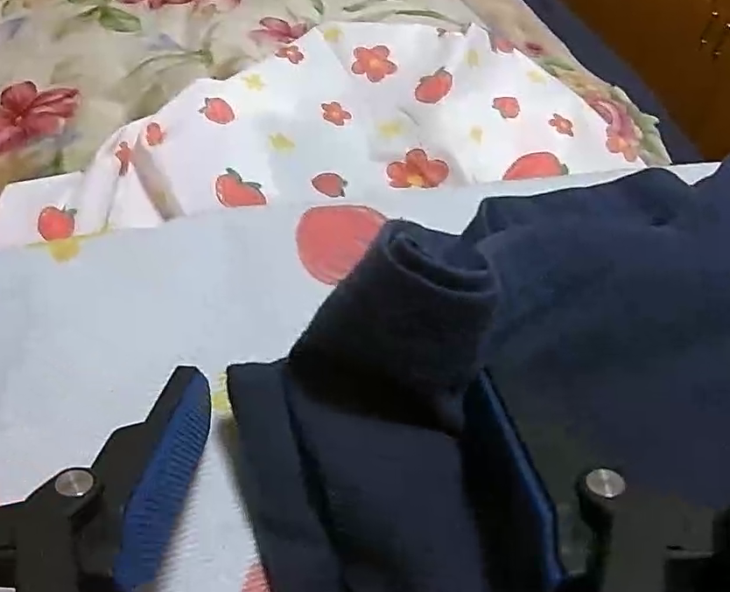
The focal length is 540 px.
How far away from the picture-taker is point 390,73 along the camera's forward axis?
547 millimetres

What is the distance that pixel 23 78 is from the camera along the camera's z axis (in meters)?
0.530

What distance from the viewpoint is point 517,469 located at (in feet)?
0.274

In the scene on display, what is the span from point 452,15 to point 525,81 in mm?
319

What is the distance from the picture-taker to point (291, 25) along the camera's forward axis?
69.2cm

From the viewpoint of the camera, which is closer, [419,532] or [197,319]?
[419,532]

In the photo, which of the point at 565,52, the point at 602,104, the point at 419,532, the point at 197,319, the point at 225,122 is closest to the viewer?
the point at 419,532

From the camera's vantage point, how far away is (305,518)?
0.104 m

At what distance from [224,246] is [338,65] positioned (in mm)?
461

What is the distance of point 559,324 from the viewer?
14.4 centimetres

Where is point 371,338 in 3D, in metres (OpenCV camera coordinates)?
(0.001, 0.008, 0.105)

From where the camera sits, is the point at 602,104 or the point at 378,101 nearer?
the point at 378,101

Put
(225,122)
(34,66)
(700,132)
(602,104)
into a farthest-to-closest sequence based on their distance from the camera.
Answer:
(700,132), (602,104), (34,66), (225,122)

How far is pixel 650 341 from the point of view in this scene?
0.144 m

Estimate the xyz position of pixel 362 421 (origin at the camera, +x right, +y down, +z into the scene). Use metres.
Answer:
(0.000, 0.026, 0.110)

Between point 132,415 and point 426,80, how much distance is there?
51.2 centimetres

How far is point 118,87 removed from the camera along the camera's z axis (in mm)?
551

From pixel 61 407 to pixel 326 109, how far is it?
44.5cm

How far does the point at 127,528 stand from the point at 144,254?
0.287 feet

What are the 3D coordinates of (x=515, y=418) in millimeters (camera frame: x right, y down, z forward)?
(27, 22, 92)

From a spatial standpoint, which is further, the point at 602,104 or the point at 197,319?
the point at 602,104

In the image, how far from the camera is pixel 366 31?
0.595 meters

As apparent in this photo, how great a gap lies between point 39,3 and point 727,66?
145.6cm
